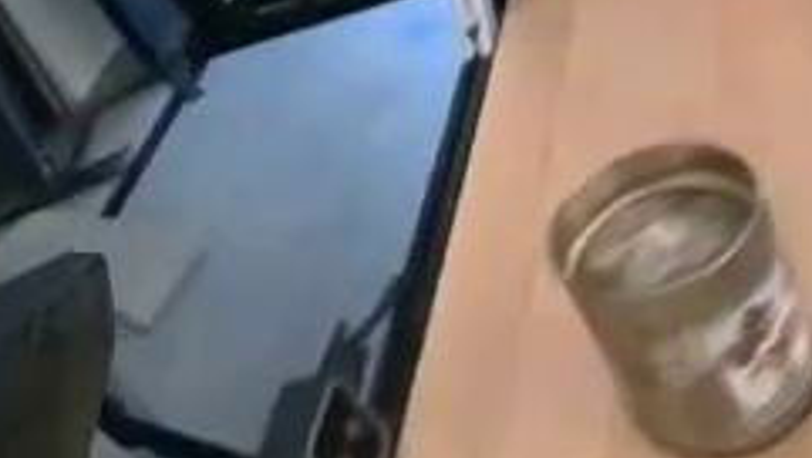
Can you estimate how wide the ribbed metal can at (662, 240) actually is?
About 6.9 centimetres
